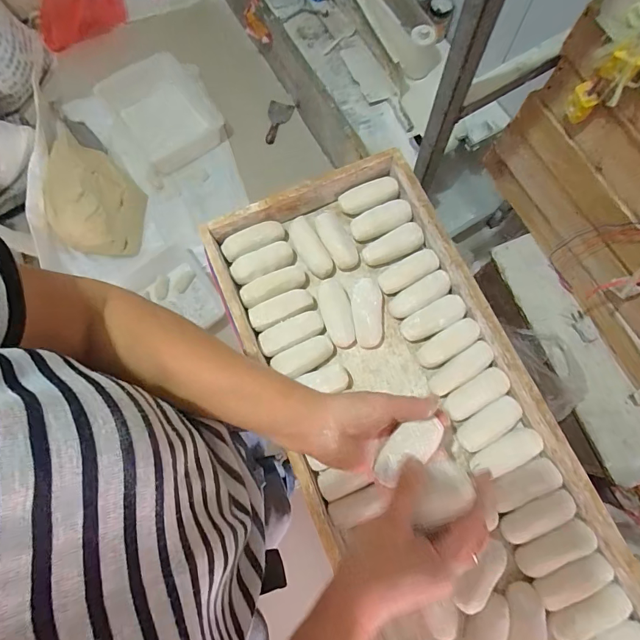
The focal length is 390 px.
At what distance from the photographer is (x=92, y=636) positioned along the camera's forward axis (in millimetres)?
169

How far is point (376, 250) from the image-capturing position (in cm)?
53.8

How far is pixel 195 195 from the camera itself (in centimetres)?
143.9

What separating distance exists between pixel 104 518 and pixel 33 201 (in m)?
1.51

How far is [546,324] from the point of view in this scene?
0.71m

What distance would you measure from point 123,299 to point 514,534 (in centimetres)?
48.5

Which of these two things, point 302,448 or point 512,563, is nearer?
point 302,448

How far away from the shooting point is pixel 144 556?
0.20 metres

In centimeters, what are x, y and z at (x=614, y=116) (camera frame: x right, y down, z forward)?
(38.5, -26.6, 50.6)

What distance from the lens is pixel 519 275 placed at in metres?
0.75

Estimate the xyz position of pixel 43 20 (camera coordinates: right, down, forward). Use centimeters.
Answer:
(-119.4, -129.4, 167.3)

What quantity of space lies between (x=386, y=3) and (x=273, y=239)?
3.175ft

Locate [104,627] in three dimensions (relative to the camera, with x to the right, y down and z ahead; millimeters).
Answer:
(-97, 138, 174)

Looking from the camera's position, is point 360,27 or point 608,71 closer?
point 608,71

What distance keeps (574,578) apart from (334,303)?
1.381 feet

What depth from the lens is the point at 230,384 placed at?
13.09 inches

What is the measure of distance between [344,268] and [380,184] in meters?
0.13

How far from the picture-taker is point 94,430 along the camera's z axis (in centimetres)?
20.1

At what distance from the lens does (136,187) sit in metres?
1.38

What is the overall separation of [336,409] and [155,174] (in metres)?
1.38

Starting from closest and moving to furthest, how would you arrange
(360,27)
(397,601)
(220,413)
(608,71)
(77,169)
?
(397,601)
(220,413)
(608,71)
(360,27)
(77,169)

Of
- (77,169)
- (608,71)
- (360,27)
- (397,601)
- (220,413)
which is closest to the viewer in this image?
(397,601)

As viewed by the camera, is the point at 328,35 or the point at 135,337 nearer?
the point at 135,337
